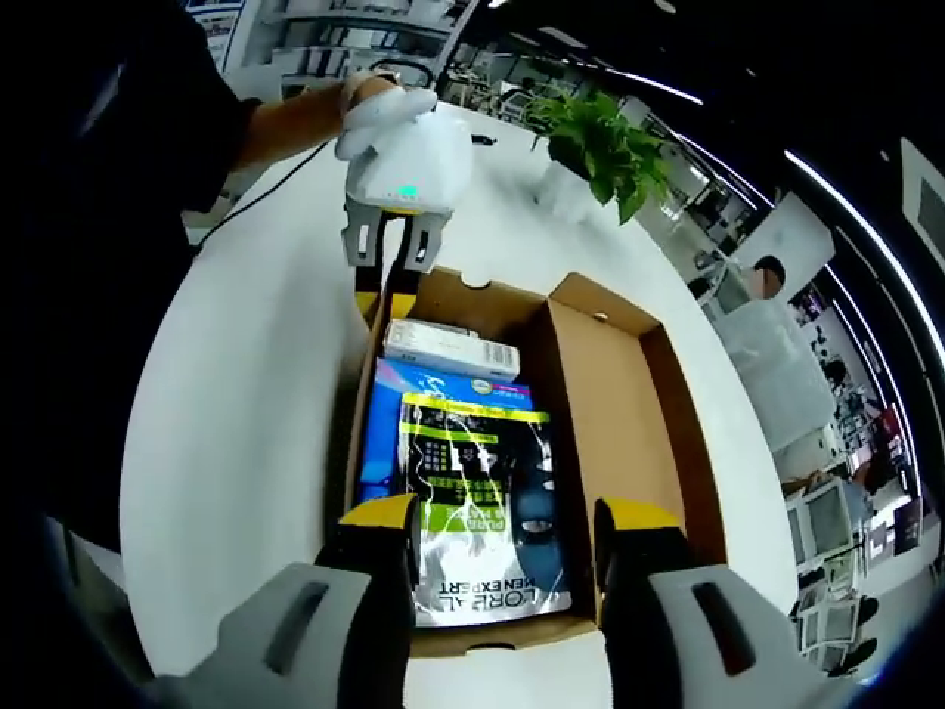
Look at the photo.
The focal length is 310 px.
The box located at column 418, row 343 is the destination. Which way should the potted plant be pushed: left or right? left
The gripper's maximum opening is 0.7 inches. Is the box located at column 418, row 343 too wide to go between the fingers? Yes.
Given that the potted plant won't move, must the blue tissue pack go left or right to reach it? right
With the blue tissue pack as the fixed target, is the potted plant moved down or up in the image? down
Which way, up or down in the image, would the box located at column 418, row 343 have to slide to end up at the potted plant? up
